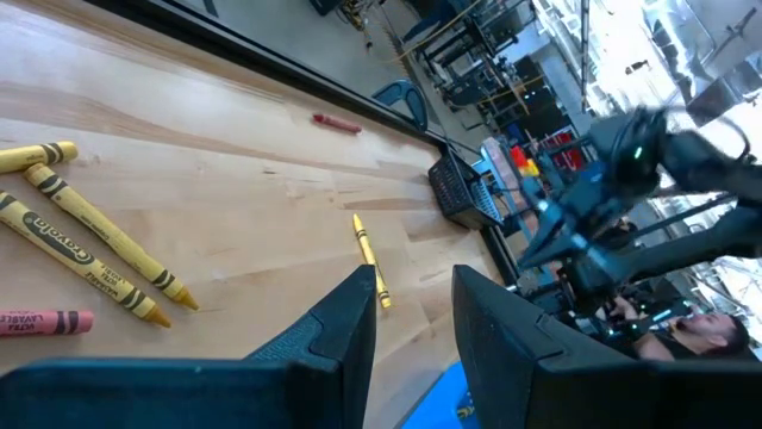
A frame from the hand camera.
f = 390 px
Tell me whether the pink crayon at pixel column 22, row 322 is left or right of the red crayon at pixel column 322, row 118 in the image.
Left.

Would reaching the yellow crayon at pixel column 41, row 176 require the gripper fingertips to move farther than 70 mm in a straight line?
Yes.

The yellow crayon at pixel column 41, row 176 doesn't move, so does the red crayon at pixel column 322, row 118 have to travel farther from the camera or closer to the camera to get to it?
Closer.

